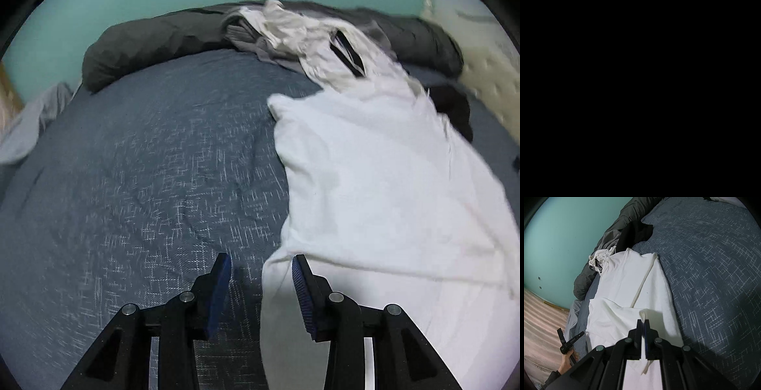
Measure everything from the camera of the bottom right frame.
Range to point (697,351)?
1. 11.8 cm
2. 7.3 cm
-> 2
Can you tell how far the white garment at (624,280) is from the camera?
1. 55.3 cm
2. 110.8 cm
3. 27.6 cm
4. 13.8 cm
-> 3
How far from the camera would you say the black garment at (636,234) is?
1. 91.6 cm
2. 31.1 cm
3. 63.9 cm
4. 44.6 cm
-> 2
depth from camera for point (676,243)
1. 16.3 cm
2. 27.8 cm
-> 1
